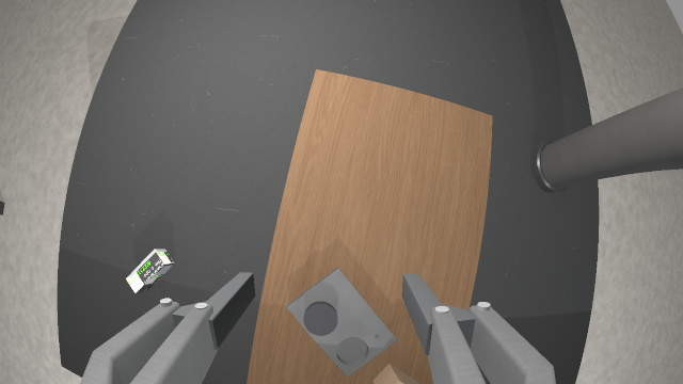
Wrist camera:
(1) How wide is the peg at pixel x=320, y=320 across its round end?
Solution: about 42 millimeters
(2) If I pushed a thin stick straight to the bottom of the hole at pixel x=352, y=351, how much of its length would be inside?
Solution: about 15 millimeters
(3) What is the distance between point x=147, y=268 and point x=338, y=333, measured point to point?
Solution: about 267 millimeters
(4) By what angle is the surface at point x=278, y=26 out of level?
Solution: about 0 degrees
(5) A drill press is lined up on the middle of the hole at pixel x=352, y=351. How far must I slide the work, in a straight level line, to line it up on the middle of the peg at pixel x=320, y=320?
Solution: about 63 millimeters
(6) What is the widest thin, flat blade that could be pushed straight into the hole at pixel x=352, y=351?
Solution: about 42 millimeters
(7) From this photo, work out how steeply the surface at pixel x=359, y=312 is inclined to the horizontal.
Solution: about 0 degrees
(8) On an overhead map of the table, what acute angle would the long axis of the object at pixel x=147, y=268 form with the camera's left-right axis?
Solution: about 42 degrees
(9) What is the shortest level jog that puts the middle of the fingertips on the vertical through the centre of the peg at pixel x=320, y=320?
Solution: about 76 millimeters
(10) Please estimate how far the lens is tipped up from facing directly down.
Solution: about 10 degrees
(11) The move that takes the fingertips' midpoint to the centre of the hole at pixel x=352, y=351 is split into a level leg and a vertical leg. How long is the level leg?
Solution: about 130 millimeters
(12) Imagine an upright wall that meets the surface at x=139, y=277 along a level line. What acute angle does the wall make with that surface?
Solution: about 89 degrees
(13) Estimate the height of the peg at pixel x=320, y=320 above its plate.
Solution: about 15 millimeters
